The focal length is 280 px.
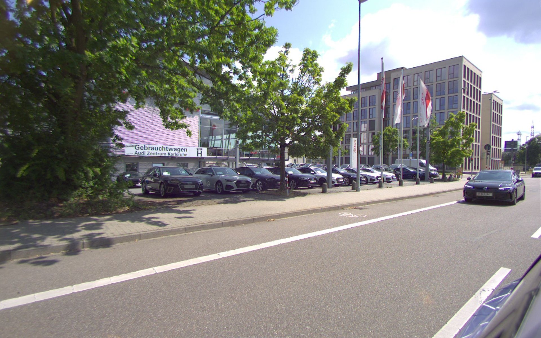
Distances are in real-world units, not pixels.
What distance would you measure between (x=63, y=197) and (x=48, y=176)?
666 mm

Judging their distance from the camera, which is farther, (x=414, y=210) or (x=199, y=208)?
(x=414, y=210)

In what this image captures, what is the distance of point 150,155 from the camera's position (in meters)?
26.2

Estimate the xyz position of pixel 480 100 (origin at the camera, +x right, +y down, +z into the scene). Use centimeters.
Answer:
(5604, -1657, 7342)

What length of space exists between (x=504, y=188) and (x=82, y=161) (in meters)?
15.7

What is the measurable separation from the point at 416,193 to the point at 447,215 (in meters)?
6.56

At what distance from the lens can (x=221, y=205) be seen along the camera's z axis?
31.0ft

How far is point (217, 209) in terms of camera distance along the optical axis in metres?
8.65

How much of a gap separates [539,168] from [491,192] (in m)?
53.3

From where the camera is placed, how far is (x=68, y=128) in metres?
7.89

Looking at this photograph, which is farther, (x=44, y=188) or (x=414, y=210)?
(x=414, y=210)

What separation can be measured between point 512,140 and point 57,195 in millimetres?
62047

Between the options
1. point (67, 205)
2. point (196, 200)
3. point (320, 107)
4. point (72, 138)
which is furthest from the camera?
point (320, 107)

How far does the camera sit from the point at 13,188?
7575mm

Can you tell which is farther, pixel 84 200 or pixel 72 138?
pixel 72 138

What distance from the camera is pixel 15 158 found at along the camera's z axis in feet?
24.6

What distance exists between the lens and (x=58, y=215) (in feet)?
22.7

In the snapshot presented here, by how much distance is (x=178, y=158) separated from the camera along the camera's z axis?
28973 mm

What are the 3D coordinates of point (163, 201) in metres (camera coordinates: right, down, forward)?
(-3.82, 1.27, 10.37)

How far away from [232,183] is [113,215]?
6.89 meters

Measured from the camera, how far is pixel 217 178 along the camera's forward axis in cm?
1426

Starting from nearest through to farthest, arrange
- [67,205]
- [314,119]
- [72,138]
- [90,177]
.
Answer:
[67,205] < [90,177] < [72,138] < [314,119]

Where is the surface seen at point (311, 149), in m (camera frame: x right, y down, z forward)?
(2.03, -0.70, 12.68)
